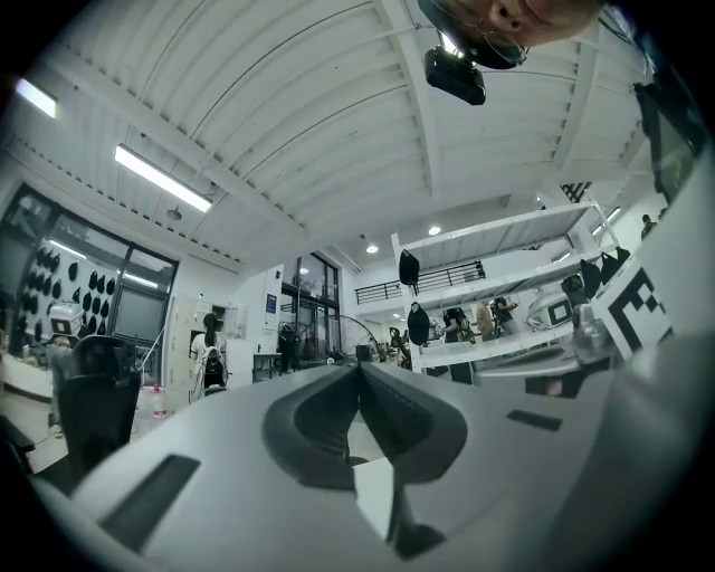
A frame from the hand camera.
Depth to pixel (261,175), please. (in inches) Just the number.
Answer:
59.6
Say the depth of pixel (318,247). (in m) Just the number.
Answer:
2.588
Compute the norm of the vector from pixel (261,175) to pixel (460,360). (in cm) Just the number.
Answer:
242.9
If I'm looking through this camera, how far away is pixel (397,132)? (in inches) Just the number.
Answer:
48.9
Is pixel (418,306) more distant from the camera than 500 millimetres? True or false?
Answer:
true
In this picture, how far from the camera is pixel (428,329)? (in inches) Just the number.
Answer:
38.4
